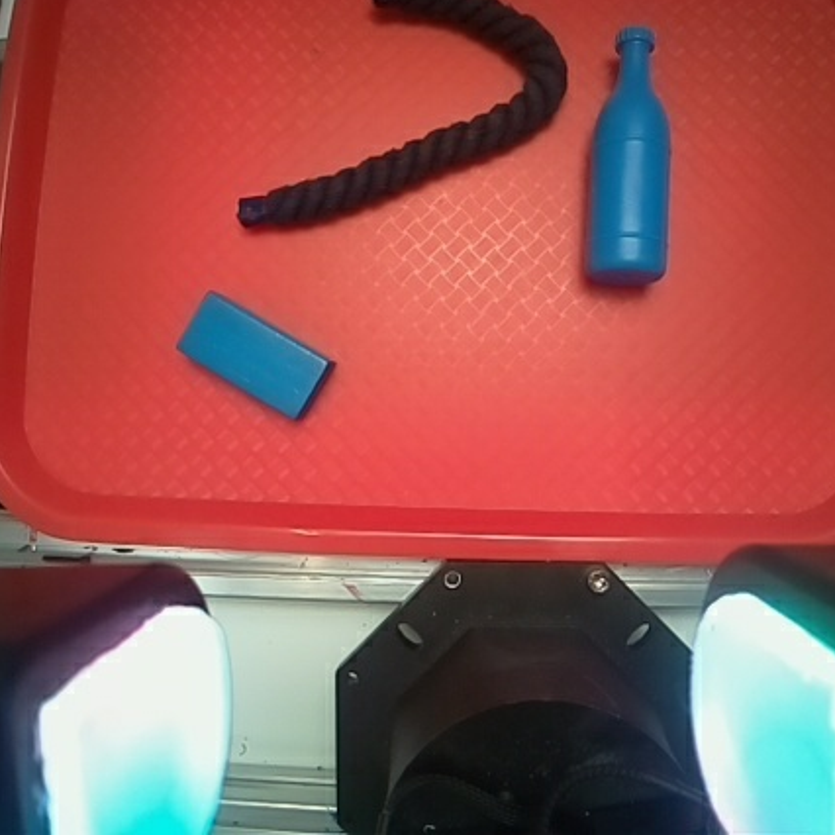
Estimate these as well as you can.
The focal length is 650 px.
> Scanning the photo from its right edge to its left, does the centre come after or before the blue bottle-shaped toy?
after
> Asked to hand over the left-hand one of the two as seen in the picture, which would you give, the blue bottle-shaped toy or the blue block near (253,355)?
the blue block
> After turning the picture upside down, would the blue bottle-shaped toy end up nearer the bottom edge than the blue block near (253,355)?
yes
